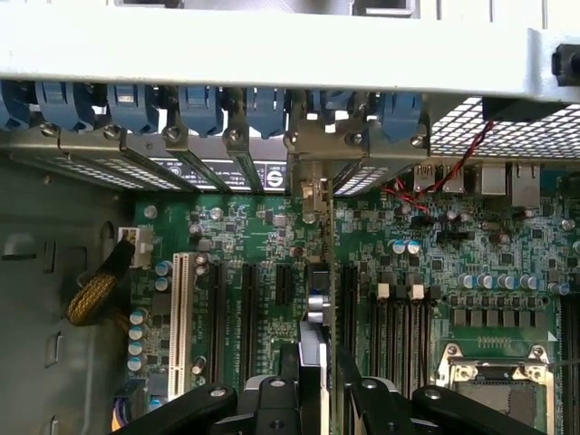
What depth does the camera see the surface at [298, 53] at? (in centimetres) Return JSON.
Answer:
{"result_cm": 7.7}
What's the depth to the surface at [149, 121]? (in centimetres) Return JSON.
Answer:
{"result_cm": 10.8}
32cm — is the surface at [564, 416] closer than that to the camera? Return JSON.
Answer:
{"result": true}
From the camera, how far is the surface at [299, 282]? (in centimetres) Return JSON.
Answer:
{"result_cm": 22.5}
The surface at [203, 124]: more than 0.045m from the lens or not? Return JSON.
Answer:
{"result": true}
